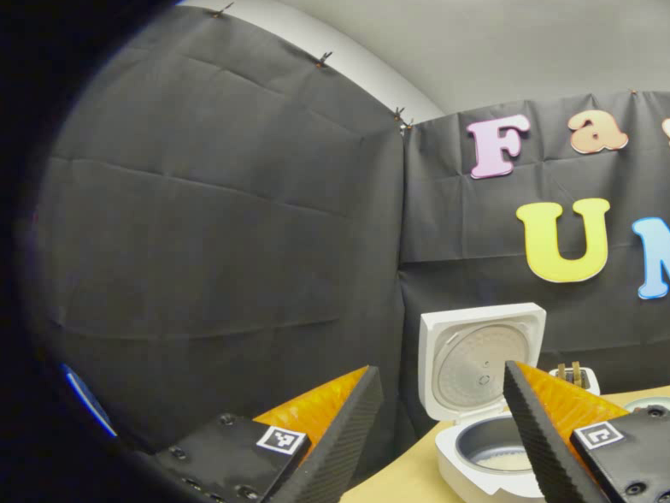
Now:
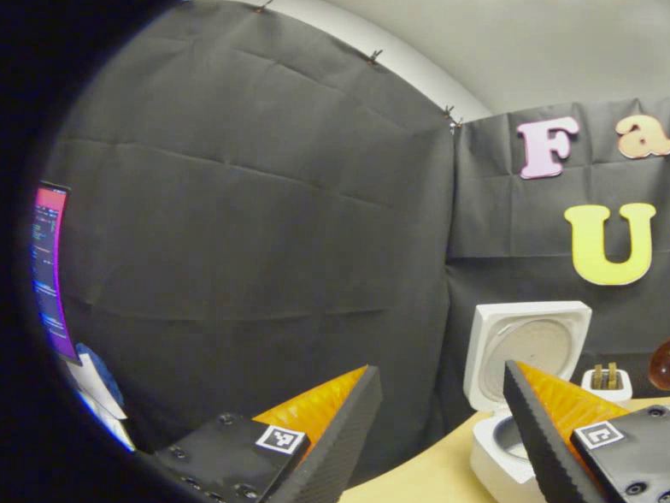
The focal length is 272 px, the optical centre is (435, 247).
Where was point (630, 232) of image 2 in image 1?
[584, 228]
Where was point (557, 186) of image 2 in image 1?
[508, 185]
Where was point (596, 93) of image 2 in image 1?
[550, 90]
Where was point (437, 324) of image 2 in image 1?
[393, 331]
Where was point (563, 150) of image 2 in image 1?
[514, 149]
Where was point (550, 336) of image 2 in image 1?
[504, 341]
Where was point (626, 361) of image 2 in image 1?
[588, 358]
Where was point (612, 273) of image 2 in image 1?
[568, 270]
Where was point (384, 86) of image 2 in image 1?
[332, 89]
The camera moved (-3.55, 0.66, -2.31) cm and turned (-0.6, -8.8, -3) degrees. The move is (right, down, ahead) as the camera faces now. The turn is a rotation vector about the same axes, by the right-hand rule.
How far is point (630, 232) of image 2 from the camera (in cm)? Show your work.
In image 1: (584, 228)
Lens distortion: too large to triangulate
Estimated depth: about 83.0 cm
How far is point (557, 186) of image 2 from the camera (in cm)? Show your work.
In image 1: (508, 185)
Lens distortion: too large to triangulate
Estimated depth: about 105.7 cm
